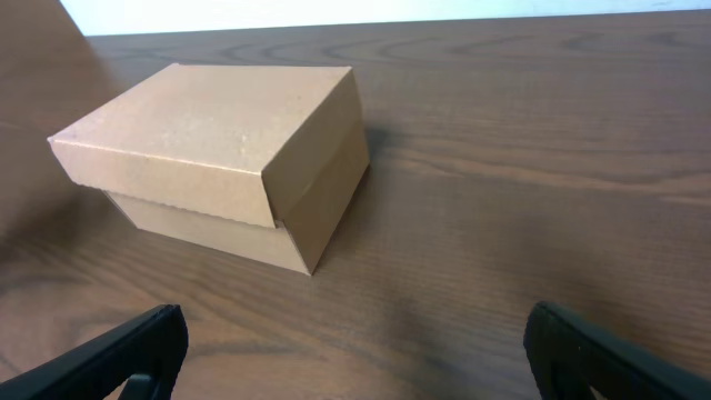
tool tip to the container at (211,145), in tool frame The move is 8.8 centimetres left, 0.9 centimetres up and 14.4 centimetres forward.
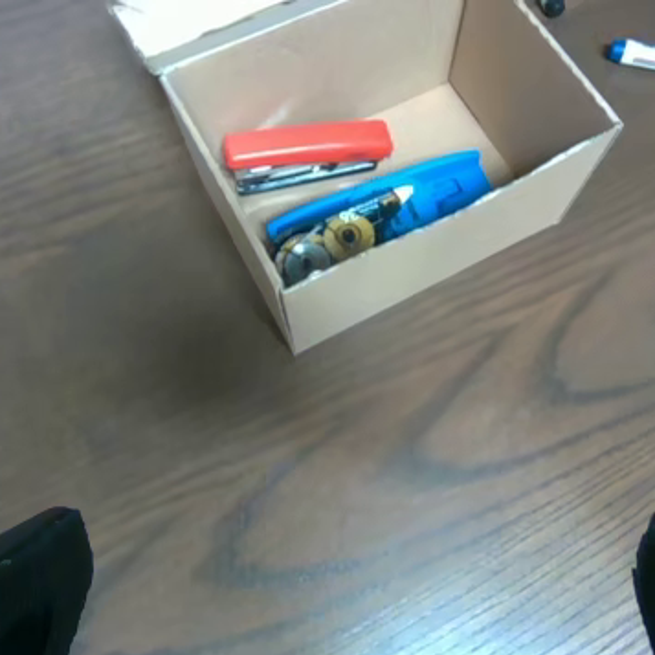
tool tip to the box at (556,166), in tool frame The move is 9.9 centimetres right, 1.6 centimetres up and 23.3 centimetres forward.
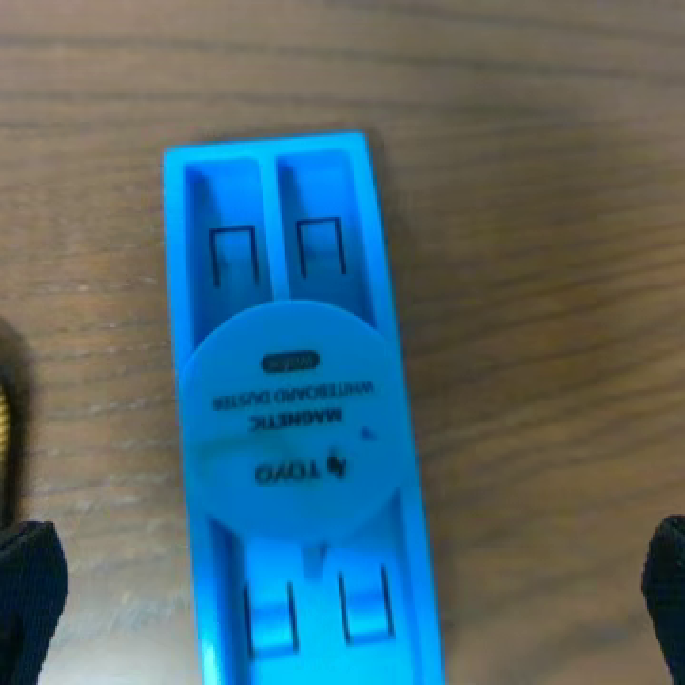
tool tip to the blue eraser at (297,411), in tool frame The move is 1.1 centimetres left, 0.1 centimetres up and 4.5 centimetres forward.
